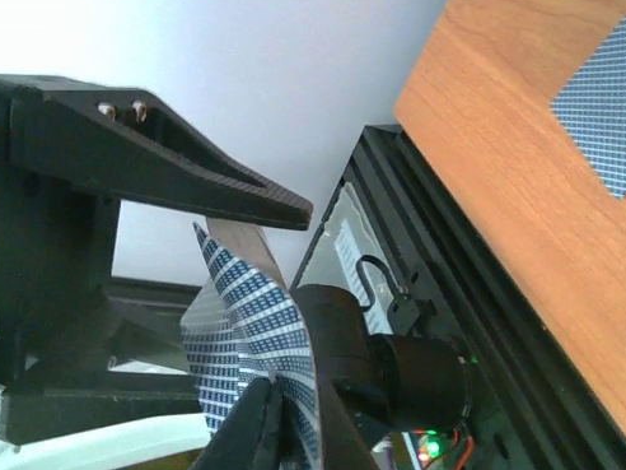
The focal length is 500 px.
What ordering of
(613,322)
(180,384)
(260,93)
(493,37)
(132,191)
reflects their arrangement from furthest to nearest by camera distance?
(260,93)
(493,37)
(613,322)
(180,384)
(132,191)

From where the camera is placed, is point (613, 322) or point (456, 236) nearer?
point (613, 322)

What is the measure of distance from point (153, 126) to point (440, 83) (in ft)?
1.065

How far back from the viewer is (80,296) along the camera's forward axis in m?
0.172

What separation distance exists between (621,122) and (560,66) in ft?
0.209

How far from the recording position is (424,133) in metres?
0.440

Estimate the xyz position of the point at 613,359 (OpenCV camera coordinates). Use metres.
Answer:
(0.148, 0.061, 0.252)

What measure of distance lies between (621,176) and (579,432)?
5.38 inches

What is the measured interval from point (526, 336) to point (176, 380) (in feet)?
0.775

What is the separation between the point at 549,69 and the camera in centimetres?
31.9

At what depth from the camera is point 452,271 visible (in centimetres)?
38.3

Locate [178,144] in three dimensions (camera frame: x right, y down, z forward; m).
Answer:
(-0.044, -0.030, 0.162)

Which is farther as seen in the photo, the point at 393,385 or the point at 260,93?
the point at 260,93

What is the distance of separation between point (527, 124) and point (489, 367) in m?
0.159

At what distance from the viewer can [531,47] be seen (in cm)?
33.6

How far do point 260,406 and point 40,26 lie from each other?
47.8cm

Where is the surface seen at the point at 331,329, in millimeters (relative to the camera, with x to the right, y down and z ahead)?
(10, 54, 288)

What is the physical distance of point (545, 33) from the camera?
32.6cm

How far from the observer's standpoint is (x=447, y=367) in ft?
1.072

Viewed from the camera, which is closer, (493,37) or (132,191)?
(132,191)

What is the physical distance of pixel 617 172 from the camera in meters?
0.264

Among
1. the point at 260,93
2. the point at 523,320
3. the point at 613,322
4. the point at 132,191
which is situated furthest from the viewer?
the point at 260,93

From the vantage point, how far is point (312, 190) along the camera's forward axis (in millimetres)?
614
